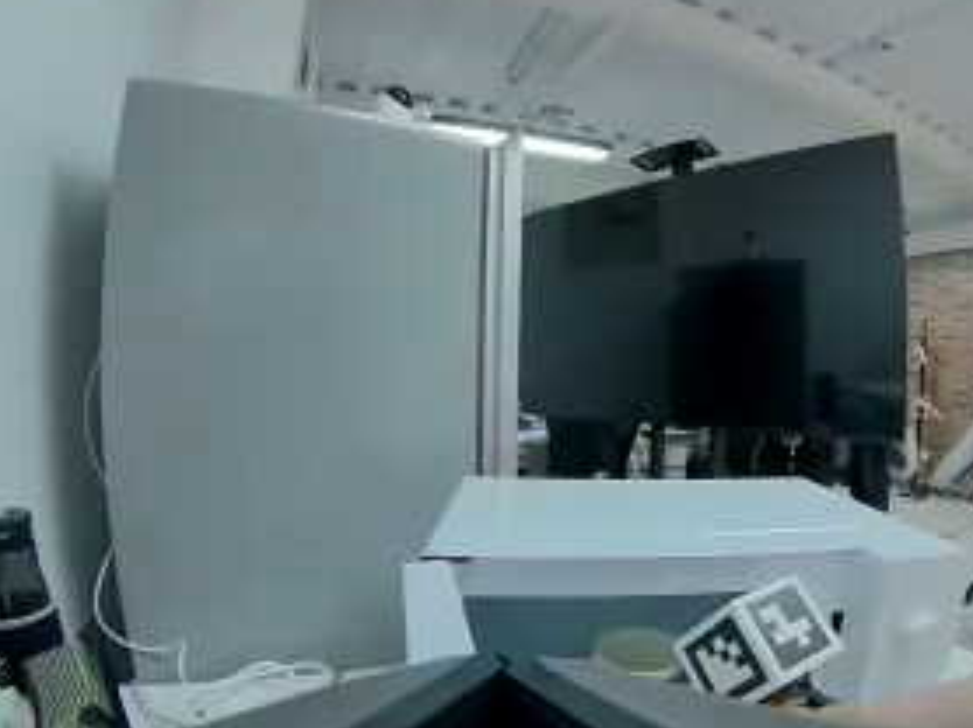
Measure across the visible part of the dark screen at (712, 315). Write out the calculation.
Actual size ≈ 68.1 cm
Edges: (712, 173), (712, 425)
Size in the image = 425 − 173 = 252 px
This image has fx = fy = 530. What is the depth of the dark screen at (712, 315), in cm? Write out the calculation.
Distance = focal length × actual size ÷ size in the image = 530 × 68.1 ÷ 252 = 143.2 cm
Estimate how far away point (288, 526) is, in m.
0.631
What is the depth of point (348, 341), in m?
0.666
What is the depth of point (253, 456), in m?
0.605
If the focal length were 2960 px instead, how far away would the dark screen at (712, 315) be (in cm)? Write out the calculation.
Distance = focal length × actual size ÷ size in the image = 2960 × 68.1 ÷ 252 = 799.9 cm
